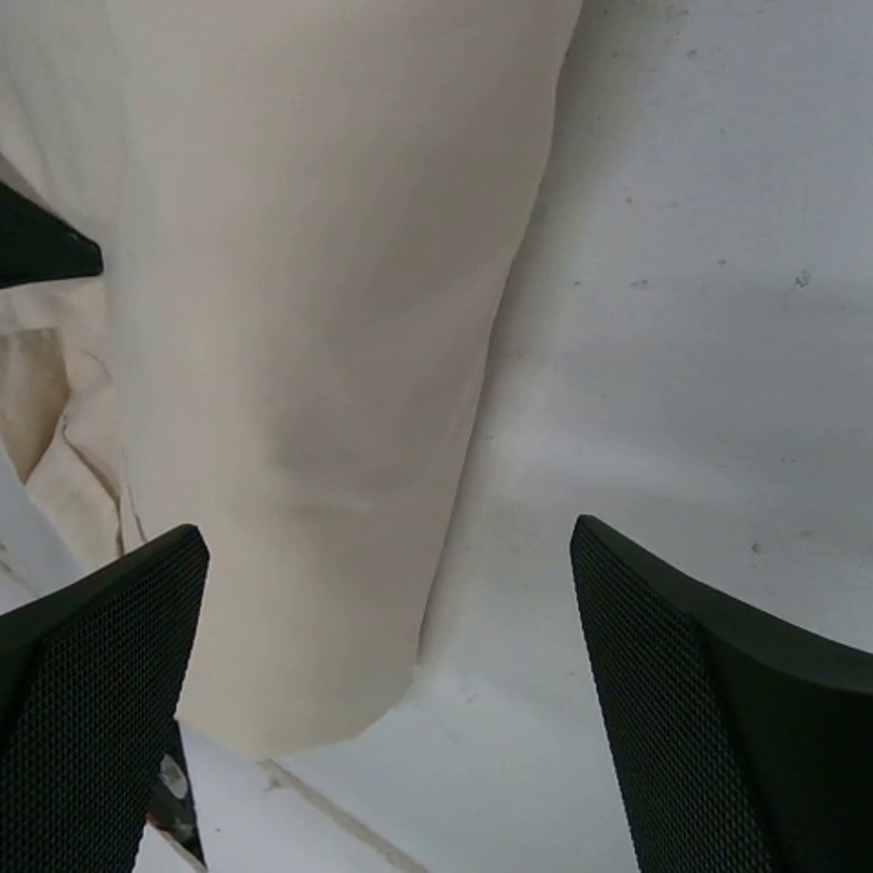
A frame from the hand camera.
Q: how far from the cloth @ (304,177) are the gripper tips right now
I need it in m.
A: 0.079
